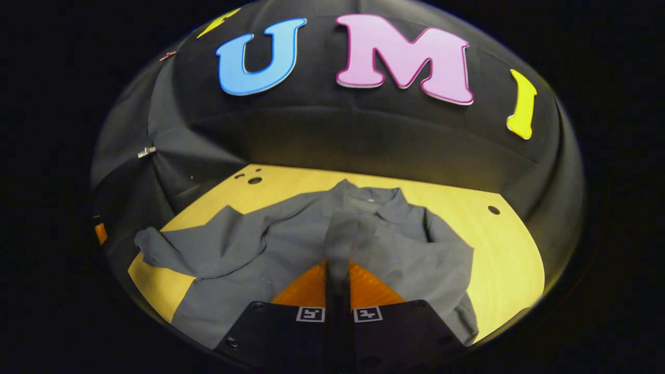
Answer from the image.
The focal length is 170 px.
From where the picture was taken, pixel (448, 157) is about 420 mm away.
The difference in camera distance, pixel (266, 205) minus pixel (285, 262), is 169 mm.
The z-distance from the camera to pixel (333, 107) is 393 mm.
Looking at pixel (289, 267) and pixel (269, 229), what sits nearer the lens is pixel (289, 267).
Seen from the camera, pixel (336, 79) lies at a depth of 327 mm.
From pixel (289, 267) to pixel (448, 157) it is 534 mm.
